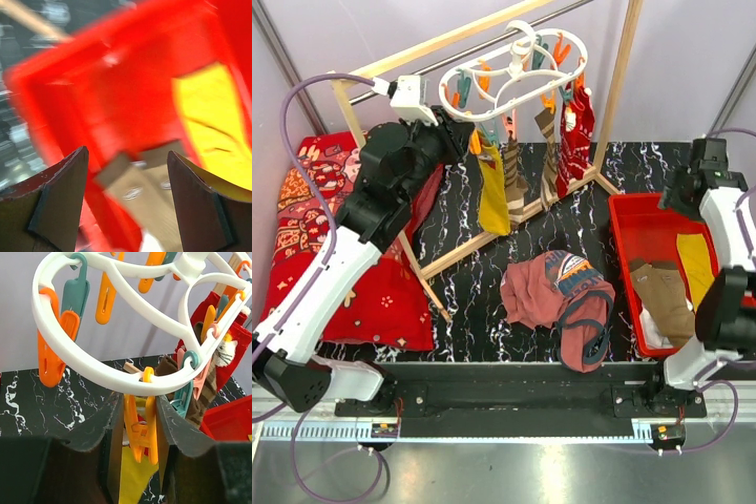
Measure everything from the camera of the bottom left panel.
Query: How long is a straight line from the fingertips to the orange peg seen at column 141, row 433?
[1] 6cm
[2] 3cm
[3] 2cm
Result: [2] 3cm
